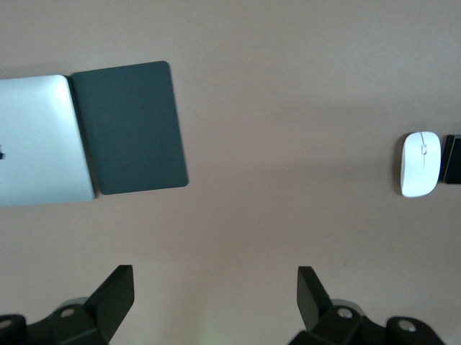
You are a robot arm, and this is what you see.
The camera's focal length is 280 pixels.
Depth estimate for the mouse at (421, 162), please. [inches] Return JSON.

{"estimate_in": 17.8}

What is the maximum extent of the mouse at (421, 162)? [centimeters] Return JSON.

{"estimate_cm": 11.3}

